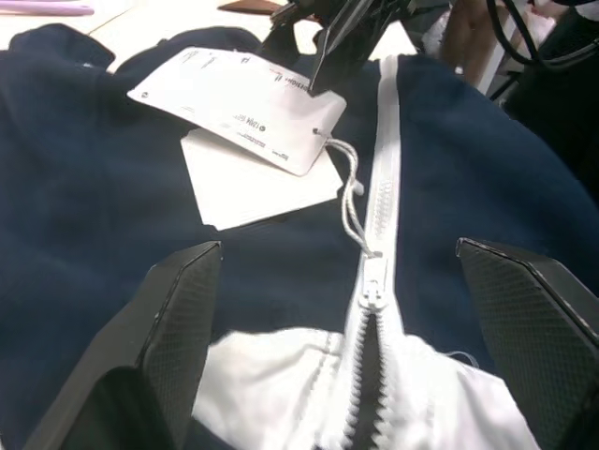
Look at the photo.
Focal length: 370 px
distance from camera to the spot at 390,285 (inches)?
5.7 in
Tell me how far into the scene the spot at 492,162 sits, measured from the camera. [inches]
7.2 in
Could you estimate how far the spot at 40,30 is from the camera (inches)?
11.0 in
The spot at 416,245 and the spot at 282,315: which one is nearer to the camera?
The spot at 282,315
